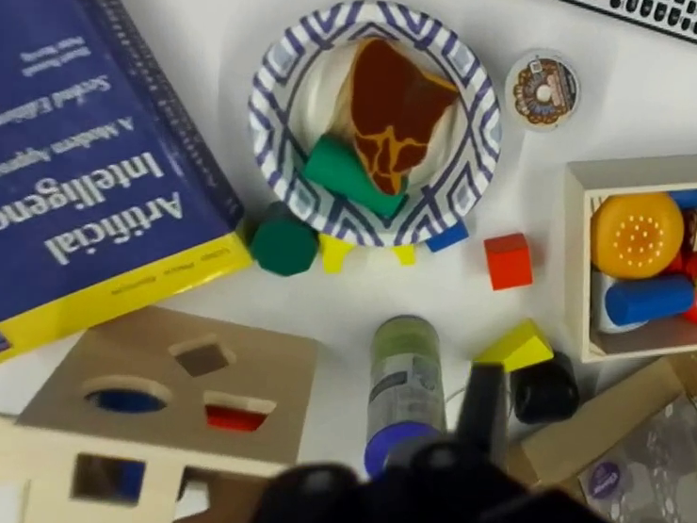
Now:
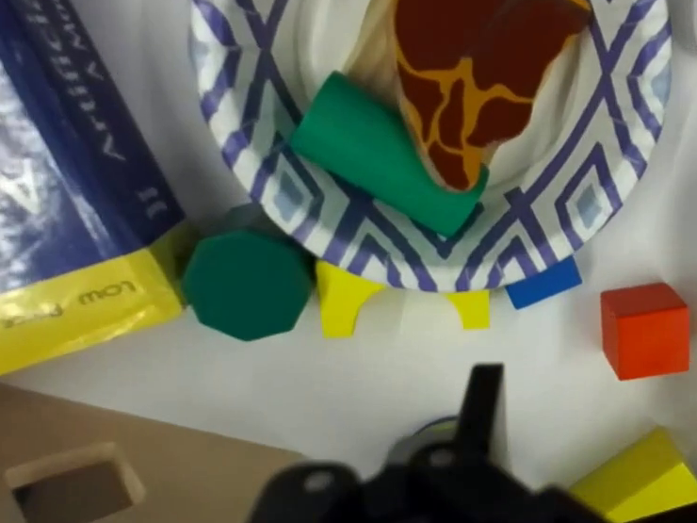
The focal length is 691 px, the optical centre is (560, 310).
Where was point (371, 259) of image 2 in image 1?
[348, 231]
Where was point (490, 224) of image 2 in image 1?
[412, 207]
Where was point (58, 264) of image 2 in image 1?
[191, 241]
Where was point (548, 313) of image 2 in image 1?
[453, 253]
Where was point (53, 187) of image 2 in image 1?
[188, 204]
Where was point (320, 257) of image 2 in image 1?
[321, 231]
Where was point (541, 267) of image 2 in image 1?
[439, 230]
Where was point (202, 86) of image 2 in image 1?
[256, 150]
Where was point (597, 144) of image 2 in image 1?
[467, 162]
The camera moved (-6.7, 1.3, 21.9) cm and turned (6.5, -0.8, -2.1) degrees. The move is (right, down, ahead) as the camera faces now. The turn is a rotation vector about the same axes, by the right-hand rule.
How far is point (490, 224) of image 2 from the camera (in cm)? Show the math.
Same point in image 1: (412, 207)
Lens distortion: small
With the camera's turn undone = (412, 207) rotated by (-6.5, 0.8, 2.1) degrees = (426, 281)
Disparity in x = 426 - 490 = -64 px
Pixels from centre = 426 - 560 = -134 px
Depth = (focal length × move right - pixels from centre × move ahead) / disparity = (691 × (-6.7) - (-134) × 21.9) / (-64) = (-4629.7 - (-2934.6)) / (-64) = -1695.1 / (-64) = 26.5 cm
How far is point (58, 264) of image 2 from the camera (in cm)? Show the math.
Same point in image 1: (191, 241)
Lens distortion: small
With the camera's turn undone = (191, 241) rotated by (-6.5, 0.8, 2.1) degrees = (207, 307)
Disparity in x = 207 - 58 = 149 px
Pixels from centre = 207 - 560 = -353 px
Depth = (focal length × move right - pixels from centre × move ahead) / disparity = (691 × (-6.7) - (-353) × 21.9) / 149 = (-4629.7 - (-7730.7)) / 149 = 3101 / 149 = 20.8 cm
